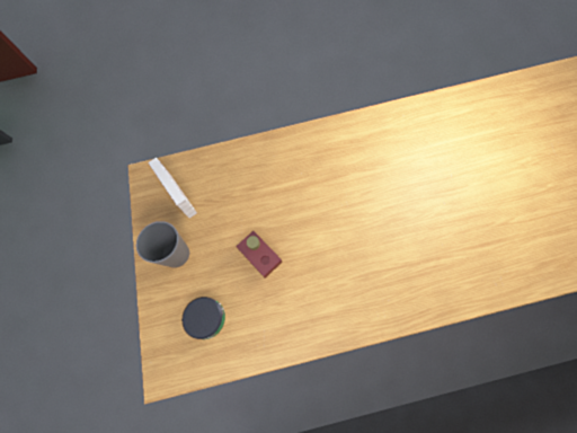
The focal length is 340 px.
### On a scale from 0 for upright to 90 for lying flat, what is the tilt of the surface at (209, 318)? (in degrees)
90

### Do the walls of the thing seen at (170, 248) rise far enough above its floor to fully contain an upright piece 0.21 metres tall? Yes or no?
no

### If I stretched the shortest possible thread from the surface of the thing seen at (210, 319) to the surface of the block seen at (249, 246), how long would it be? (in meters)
0.11

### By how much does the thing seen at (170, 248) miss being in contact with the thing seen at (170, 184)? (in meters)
0.05

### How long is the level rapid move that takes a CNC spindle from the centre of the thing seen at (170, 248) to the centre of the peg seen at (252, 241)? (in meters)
0.19

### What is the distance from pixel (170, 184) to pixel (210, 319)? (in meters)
0.31

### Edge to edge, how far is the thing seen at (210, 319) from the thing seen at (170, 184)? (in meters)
0.20

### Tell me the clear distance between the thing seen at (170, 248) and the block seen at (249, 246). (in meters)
0.11

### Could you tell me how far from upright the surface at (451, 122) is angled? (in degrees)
90

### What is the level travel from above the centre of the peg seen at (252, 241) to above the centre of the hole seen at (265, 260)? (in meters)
0.04

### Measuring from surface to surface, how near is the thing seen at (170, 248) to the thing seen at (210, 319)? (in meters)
0.09

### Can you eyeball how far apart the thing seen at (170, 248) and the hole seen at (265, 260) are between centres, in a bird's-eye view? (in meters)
0.21

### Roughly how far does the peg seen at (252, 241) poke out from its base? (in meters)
0.02

